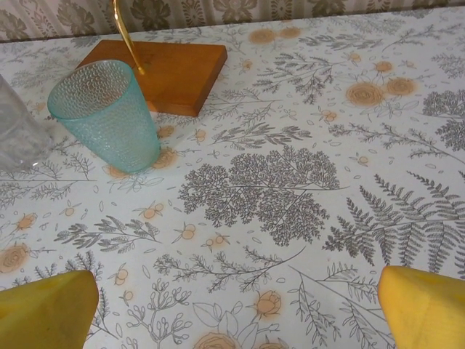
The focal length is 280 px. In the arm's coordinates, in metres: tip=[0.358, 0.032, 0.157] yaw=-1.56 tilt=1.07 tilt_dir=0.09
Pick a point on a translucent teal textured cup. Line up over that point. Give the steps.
Translucent teal textured cup: at (109, 94)
Going straight down, the gripper lands at: (265, 334)
Offset right in the image ≈ -0.136 m
Offset up in the image ≈ 0.208 m
Image right, in the arm's axes = (cos(yaw), sin(yaw)) = (cos(-1.56), sin(-1.56)) = (0.011, -1.000)
Image up, in the arm's axes = (-sin(yaw), cos(yaw)) = (1.000, 0.011)
Move = offset right * image right + offset up * image up = -0.136 * (0.011, -1.000) + 0.208 * (1.000, 0.011) = (0.207, 0.138) m
New position = tip + move = (0.358, 0.032) + (0.207, 0.138) = (0.565, 0.170) m
Distance to move = sqrt(0.207^2 + 0.138^2) = 0.249 m
Lined up before the move (within 0.02 m)? 0.249 >= 0.02, so no
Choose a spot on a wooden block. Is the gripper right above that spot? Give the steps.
Wooden block: at (176, 83)
Going straight down, the gripper lands at: (265, 334)
Offset right in the image ≈ -0.087 m
Offset up in the image ≈ 0.279 m
Image right, in the arm's axes = (cos(yaw), sin(yaw)) = (cos(-1.56), sin(-1.56)) = (0.011, -1.000)
Image up, in the arm's axes = (-sin(yaw), cos(yaw)) = (1.000, 0.011)
Move = offset right * image right + offset up * image up = -0.087 * (0.011, -1.000) + 0.279 * (1.000, 0.011) = (0.278, 0.090) m
New position = tip + move = (0.358, 0.032) + (0.278, 0.090) = (0.636, 0.122) m
Distance to move = sqrt(0.278^2 + 0.090^2) = 0.292 m
Lined up (within 0.02 m)? 0.292 >= 0.02, so no
